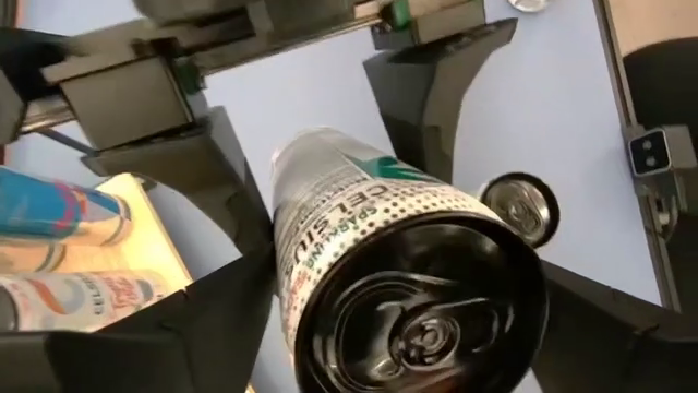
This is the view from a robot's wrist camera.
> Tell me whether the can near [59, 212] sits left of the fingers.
Yep.
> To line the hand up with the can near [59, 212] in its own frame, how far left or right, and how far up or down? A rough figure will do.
226 mm left, then 41 mm down.
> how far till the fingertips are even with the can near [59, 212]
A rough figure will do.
140 mm.
